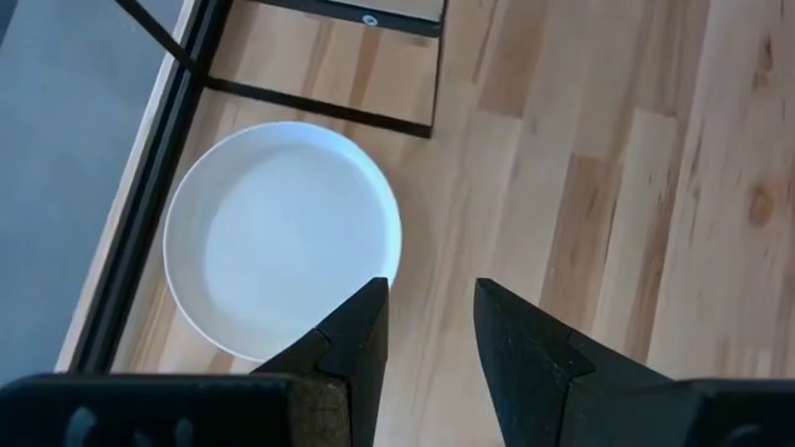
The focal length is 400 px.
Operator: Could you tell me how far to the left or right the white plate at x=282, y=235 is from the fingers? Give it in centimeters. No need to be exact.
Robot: Taken left-right from the claw, the white plate at x=282, y=235 is located 11cm left.
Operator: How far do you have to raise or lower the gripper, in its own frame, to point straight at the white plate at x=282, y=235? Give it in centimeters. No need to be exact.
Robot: The up/down offset of the white plate at x=282, y=235 from the tool axis, in the end effector's frame, is 6cm down.
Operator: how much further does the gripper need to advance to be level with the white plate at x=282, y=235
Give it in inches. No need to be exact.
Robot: The approach depth from the fingertips to the white plate at x=282, y=235 is about 8in.
